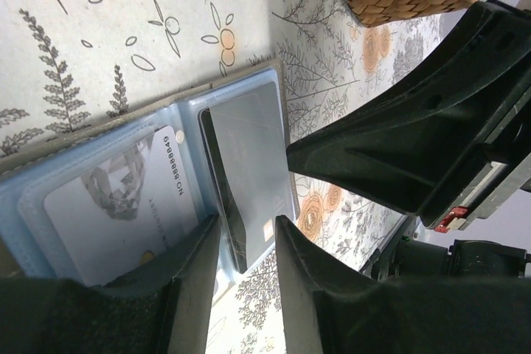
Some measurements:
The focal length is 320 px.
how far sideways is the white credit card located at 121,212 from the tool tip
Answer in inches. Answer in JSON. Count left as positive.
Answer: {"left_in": 1.6}
